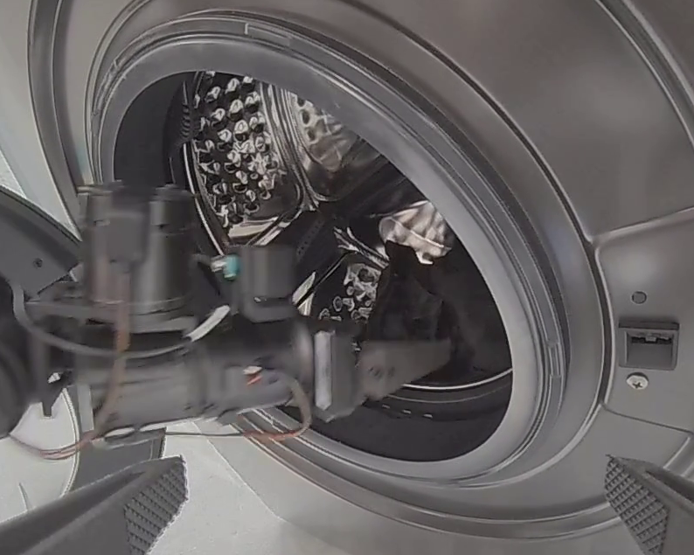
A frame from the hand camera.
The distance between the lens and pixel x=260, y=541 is 66 centimeters.
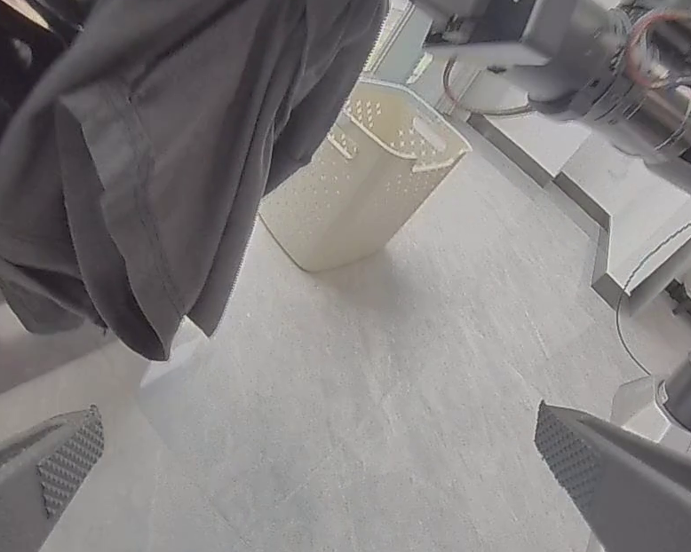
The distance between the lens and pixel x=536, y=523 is 88 centimeters.
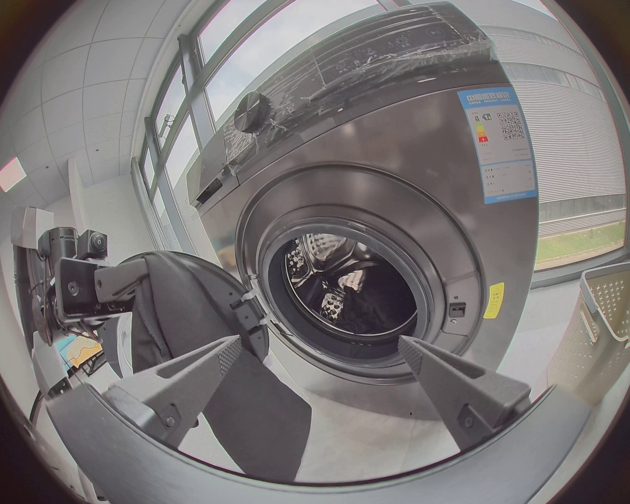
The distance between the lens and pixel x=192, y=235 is 198 centimeters.
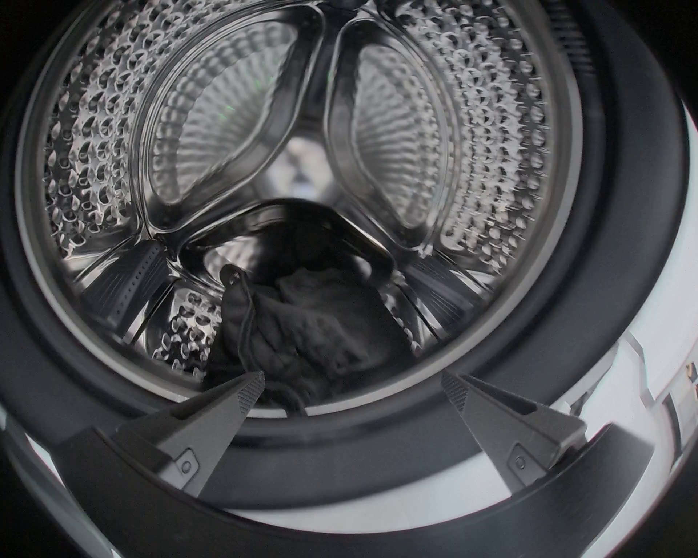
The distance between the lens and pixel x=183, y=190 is 19 centimeters.
